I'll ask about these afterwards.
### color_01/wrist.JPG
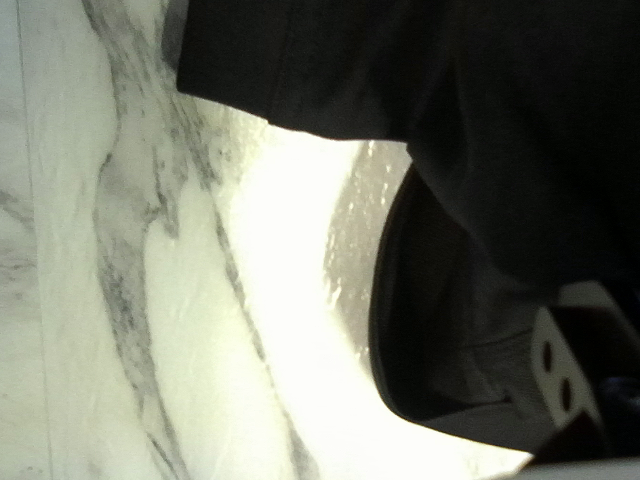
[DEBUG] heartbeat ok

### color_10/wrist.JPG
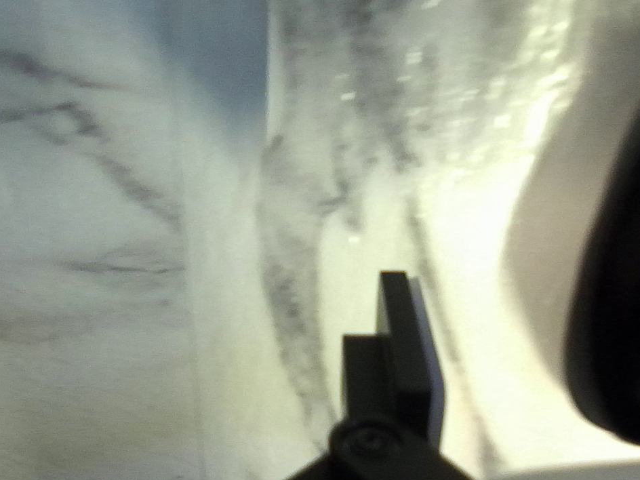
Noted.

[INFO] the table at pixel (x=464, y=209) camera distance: 19.7cm
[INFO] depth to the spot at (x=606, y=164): 18.7cm
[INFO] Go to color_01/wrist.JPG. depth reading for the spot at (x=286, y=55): 21.6cm
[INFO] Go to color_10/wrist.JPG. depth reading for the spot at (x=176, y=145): 19.2cm
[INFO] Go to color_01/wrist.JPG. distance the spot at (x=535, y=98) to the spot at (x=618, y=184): 2.9cm
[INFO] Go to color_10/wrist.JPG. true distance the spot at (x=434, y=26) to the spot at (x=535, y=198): 5.3cm
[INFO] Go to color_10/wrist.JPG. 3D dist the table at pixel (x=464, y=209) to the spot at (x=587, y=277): 3.9cm
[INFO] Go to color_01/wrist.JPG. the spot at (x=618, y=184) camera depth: 16.2cm
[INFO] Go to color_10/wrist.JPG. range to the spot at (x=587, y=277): 20.0cm
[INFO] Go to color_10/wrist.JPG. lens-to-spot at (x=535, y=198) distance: 19.4cm
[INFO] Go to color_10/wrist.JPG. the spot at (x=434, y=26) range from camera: 17.3cm
